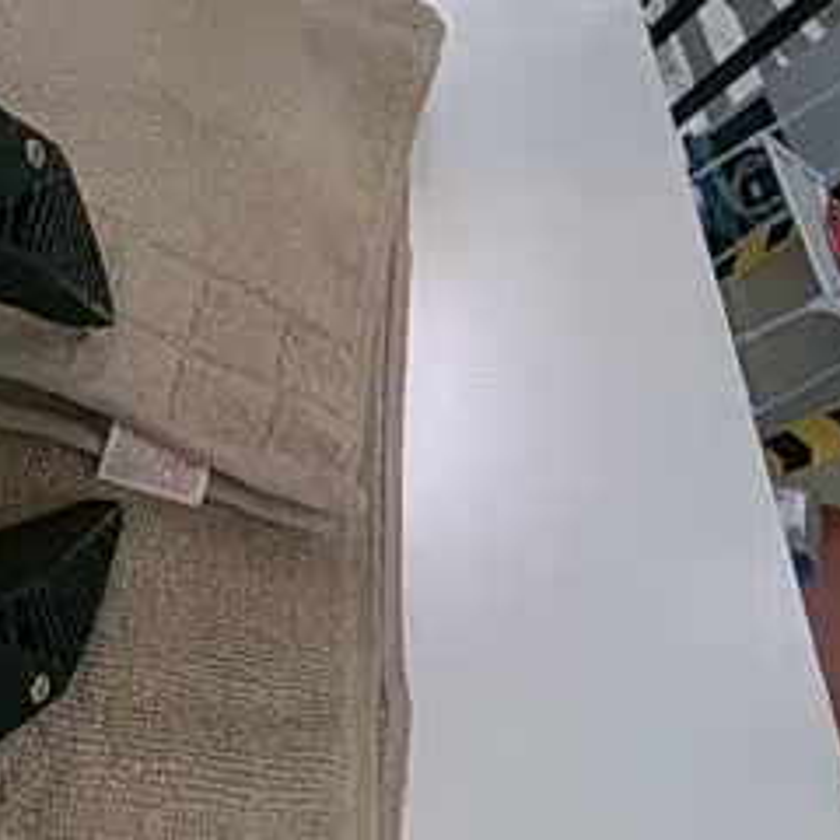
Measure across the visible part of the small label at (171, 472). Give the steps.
Physical span ≈ 3.0 cm
Endpoints: (103, 449), (209, 485)
Apparent span = sqrt((209 - 103)^2 + (485 - 449)^2) = 112 px
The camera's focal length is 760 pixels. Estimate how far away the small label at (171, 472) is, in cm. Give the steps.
Distance from the camera = focal length * physical span / apparent span = 760 * 3.0 / 112 = 20.4 cm
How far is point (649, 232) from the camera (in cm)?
47.2
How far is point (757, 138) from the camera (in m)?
1.956
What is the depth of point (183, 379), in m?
0.219
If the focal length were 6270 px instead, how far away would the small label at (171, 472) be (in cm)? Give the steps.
Distance from the camera = focal length * physical span / apparent span = 6270 * 3.0 / 112 = 167.9 cm
